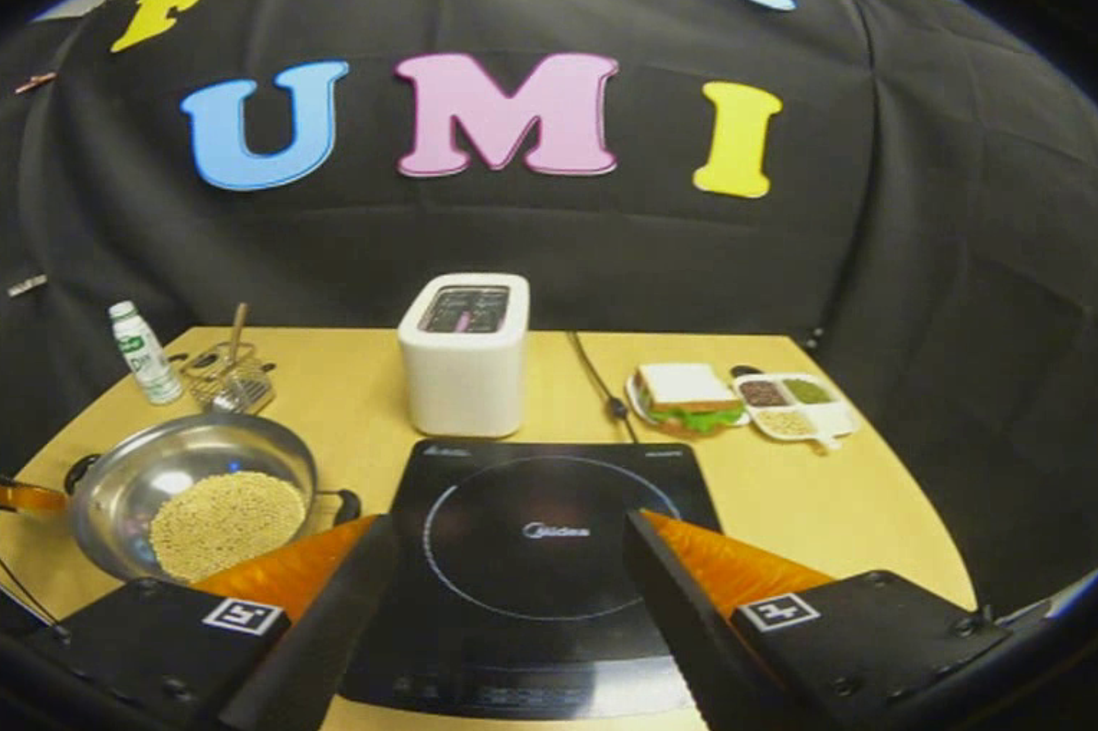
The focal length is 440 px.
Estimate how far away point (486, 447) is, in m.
0.412
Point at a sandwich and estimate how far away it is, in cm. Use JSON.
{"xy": [689, 402], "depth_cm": 46.5}
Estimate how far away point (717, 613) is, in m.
0.075
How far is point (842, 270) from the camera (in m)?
0.755
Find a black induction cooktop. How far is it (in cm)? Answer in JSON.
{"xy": [510, 636], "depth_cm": 22.9}
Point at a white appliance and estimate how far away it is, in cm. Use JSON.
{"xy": [466, 320], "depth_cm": 44.6}
